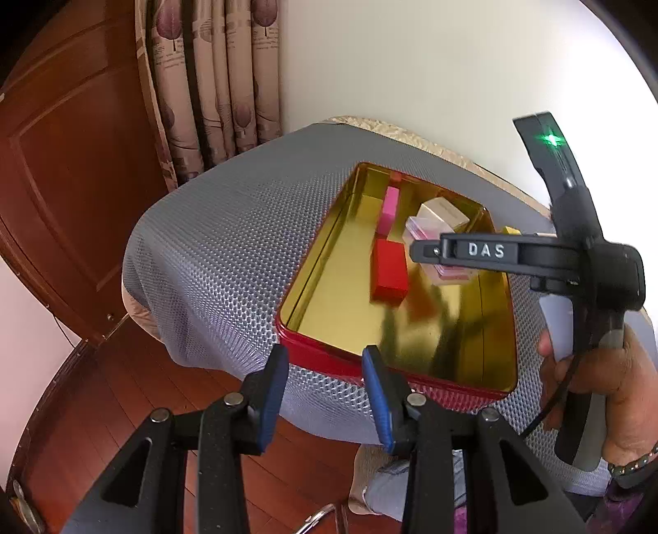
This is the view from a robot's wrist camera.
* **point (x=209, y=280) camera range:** 23 cm
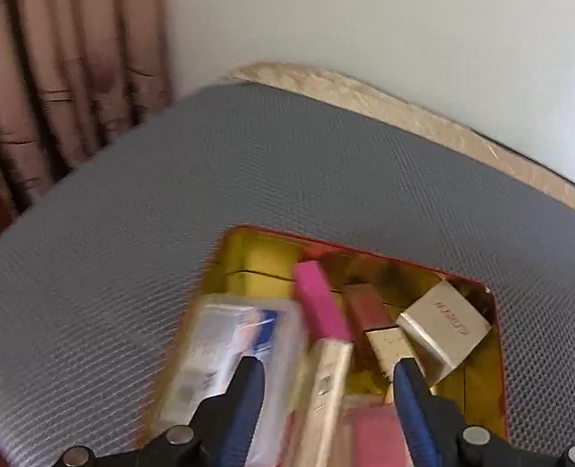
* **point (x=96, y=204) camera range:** 30 cm
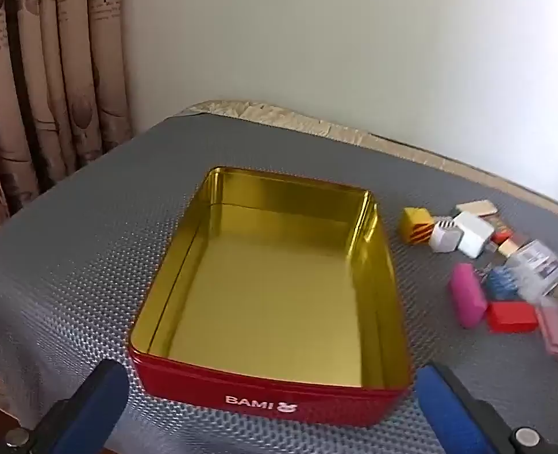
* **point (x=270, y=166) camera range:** 49 cm
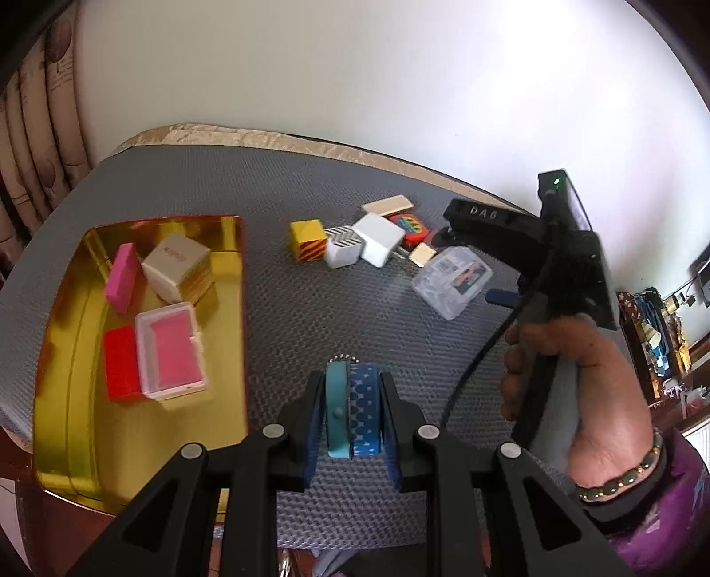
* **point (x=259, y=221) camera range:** 29 cm
